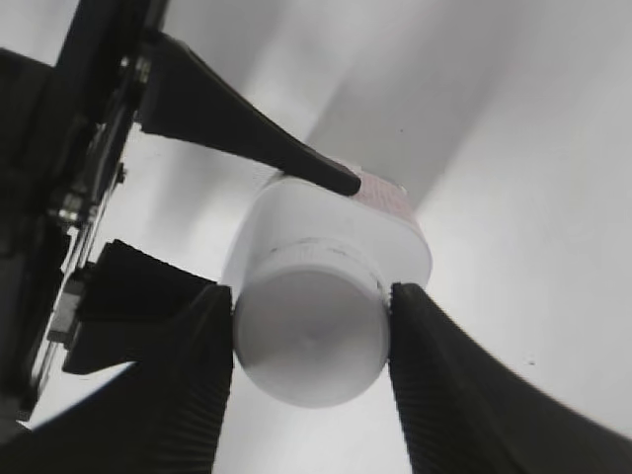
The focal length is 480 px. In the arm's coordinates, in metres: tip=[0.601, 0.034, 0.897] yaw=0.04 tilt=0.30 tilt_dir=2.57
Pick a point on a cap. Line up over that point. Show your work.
Cap: pixel (309, 335)
Going straight down, the gripper lands at: (313, 320)
Gap right in the image ≈ 0.000 m
Gap up in the image ≈ -0.002 m
Image right, in the arm's axes = (cos(yaw), sin(yaw)) = (cos(0.04), sin(0.04)) = (0.999, 0.040)
Image up, in the arm's axes = (-sin(yaw), cos(yaw)) = (-0.040, 0.999)
Move = gap right · image right + gap up · image up = 0.000 · (0.999, 0.040) + (-0.002) · (-0.040, 0.999) = (0.000, -0.002) m
Target = tip + move = (0.601, 0.034) + (0.000, -0.002) = (0.601, 0.032) m
Distance to move = √(0.000² + (-0.002)²) = 0.002 m
Lined up to begin with (within 0.02 m)? 0.002 < 0.02, so yes
